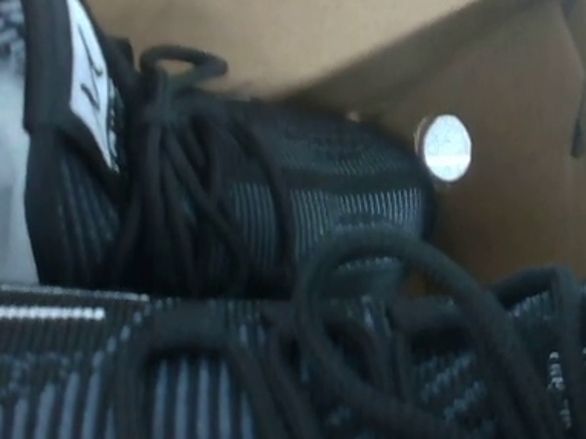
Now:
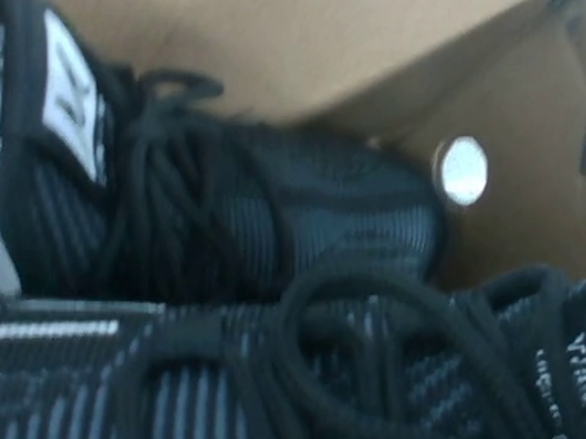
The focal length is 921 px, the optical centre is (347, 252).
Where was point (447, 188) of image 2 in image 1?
[429, 165]
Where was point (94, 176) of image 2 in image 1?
[110, 165]
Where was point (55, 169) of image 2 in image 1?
[79, 160]
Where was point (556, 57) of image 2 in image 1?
[550, 36]
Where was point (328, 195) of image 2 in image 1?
[325, 175]
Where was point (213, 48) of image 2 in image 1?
[209, 19]
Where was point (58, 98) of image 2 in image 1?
[81, 84]
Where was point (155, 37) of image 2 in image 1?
[152, 8]
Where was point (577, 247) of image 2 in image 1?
[566, 229]
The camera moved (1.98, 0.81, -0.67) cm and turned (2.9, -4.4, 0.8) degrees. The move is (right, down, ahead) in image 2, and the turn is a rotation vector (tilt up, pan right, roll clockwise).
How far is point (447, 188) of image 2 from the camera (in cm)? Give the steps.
Match in image 1: (429, 165)
Lens distortion: small
Corrected for the turn = (429, 165) rotated by (-2.9, 4.4, -0.8) degrees = (500, 210)
Parallax in x = 500 - 447 = 53 px
Pixels from centre = 500 - 347 = 153 px
Depth = (focal length × move right - pixels from centre × move ahead) / parallax = (921 × 1.98 - 153 × (-0.67)) / 53 = (1823.58 - (-102.51)) / 53 = 1926.09 / 53 = 36.3 cm
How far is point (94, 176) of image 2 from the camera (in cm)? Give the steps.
Match in image 1: (110, 165)
Lens distortion: small
Corrected for the turn = (110, 165) rotated by (-2.9, 4.4, -0.8) degrees = (184, 216)
Parallax in x = 184 - 94 = 90 px
Pixels from centre = 184 - 347 = -163 px
Depth = (focal length × move right - pixels from centre × move ahead) / parallax = (921 × 1.98 - (-163) × (-0.67)) / 90 = (1823.58 - 109.21) / 90 = 1714.37 / 90 = 19.0 cm
